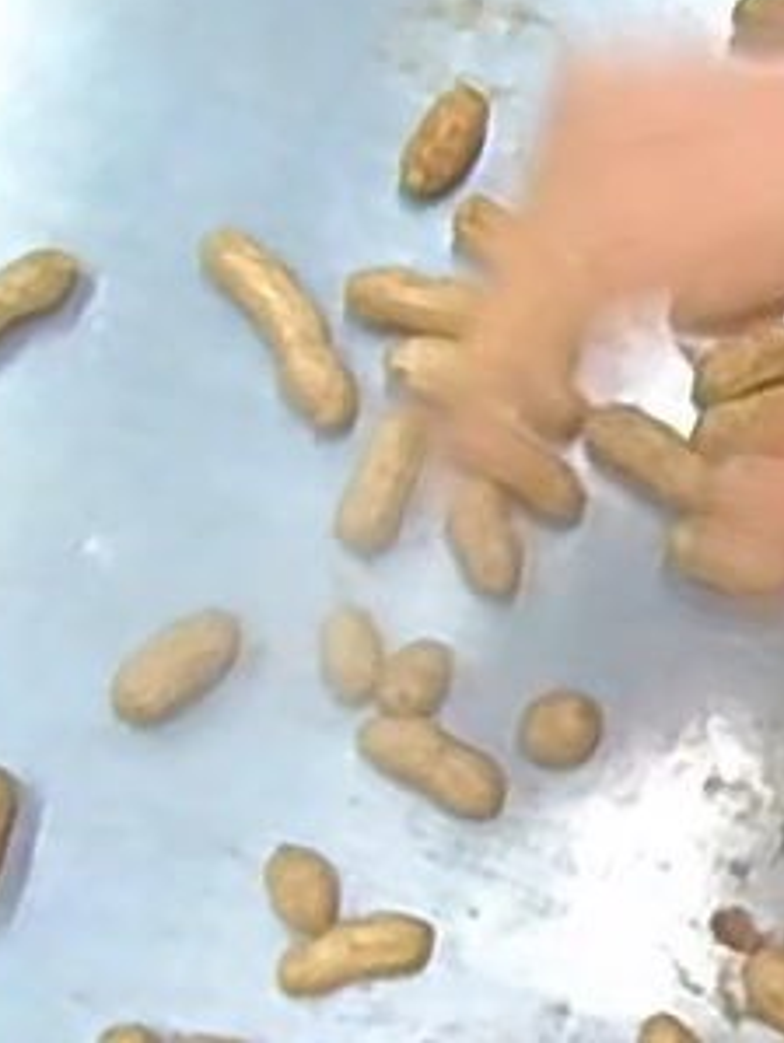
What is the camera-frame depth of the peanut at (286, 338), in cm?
46.5
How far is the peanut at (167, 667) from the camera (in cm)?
44.5
